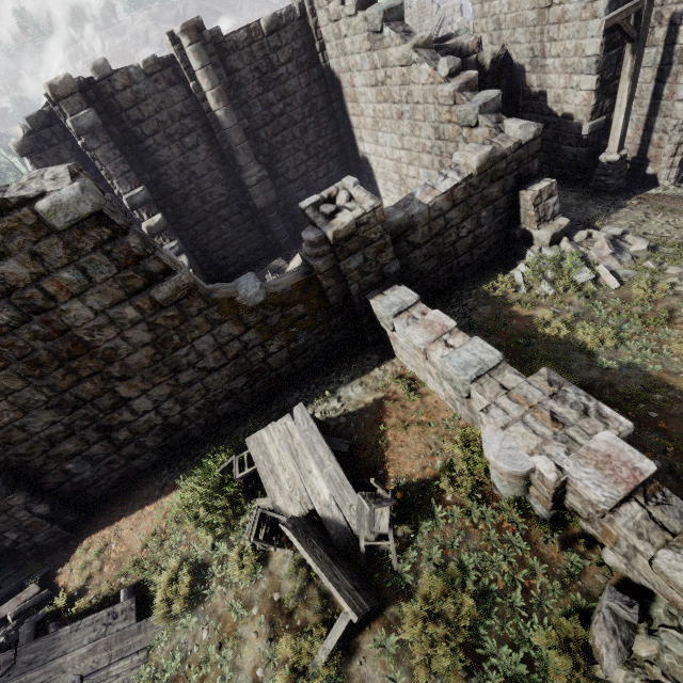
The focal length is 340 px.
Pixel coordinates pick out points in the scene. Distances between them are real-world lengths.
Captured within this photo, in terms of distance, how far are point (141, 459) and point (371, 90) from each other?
44.1 ft

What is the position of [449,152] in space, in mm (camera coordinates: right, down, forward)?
(3219, -5629, 10148)

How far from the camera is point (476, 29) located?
13180 millimetres

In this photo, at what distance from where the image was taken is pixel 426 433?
6.70 metres

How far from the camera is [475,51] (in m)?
13.4

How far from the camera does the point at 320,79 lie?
1377 cm

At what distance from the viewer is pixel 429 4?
27.9m

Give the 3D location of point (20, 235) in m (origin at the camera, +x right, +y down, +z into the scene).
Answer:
(-4.83, -1.60, 5.14)

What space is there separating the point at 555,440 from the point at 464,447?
5.79 feet

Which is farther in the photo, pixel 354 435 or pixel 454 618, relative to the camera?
pixel 354 435

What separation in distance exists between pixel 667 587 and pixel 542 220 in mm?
8000

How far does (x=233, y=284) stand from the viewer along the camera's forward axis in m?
7.43

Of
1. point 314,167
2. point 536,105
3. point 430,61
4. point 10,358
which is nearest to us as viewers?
point 10,358

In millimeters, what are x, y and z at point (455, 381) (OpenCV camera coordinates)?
(1888, 665, 5672)

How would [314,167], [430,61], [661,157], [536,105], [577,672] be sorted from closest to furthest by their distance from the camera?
[577,672]
[430,61]
[661,157]
[536,105]
[314,167]

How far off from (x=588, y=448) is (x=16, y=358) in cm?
896

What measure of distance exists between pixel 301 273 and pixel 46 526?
789 centimetres

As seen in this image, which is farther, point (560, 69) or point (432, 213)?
point (560, 69)

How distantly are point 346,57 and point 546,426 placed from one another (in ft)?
45.3

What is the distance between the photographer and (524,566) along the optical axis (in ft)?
15.4

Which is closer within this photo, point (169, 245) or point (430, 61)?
point (430, 61)

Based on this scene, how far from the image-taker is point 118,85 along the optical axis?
11.4 m

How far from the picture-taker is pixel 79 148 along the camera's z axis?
11.8 meters
